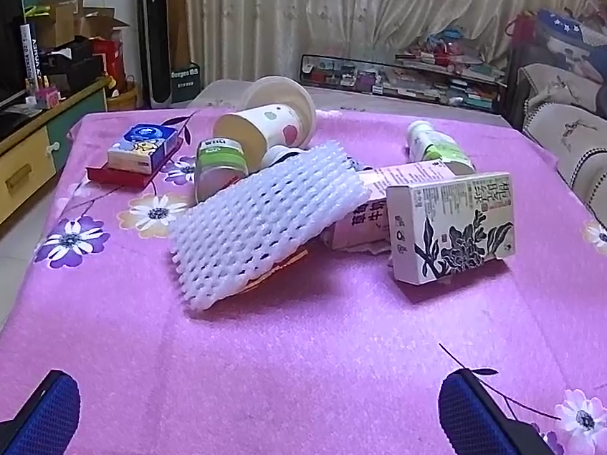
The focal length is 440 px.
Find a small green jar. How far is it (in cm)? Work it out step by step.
Position in the image: (221, 168)
Edge pixels: (195, 169), (247, 169)
Size in pixels = 247 - 195 = 52 px
Actual size ≈ 4.7 cm
Depth = focal length * actual size / size in pixels = 440 * 4.7 / 52 = 39.8 cm
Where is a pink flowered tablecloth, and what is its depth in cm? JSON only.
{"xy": [257, 429], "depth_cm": 23.6}
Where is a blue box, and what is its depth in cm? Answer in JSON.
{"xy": [142, 146], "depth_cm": 45.7}
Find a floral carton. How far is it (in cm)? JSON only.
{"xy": [454, 228], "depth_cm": 30.9}
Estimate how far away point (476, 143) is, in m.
0.520
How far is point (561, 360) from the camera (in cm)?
26.4
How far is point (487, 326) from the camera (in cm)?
29.5
